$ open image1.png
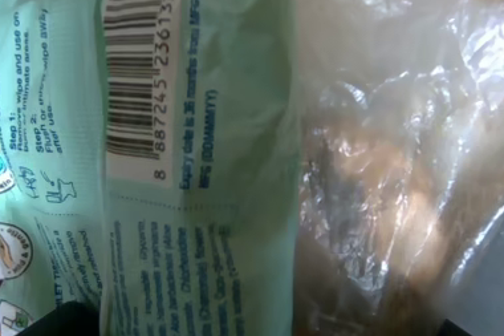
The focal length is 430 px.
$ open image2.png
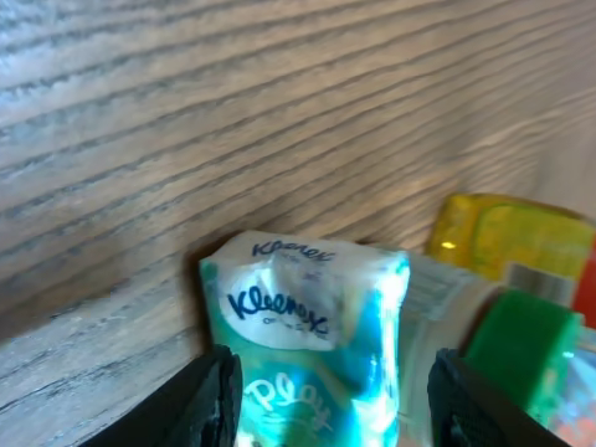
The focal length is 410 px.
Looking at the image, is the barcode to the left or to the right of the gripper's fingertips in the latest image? Right.
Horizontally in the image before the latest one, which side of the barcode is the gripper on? Right.
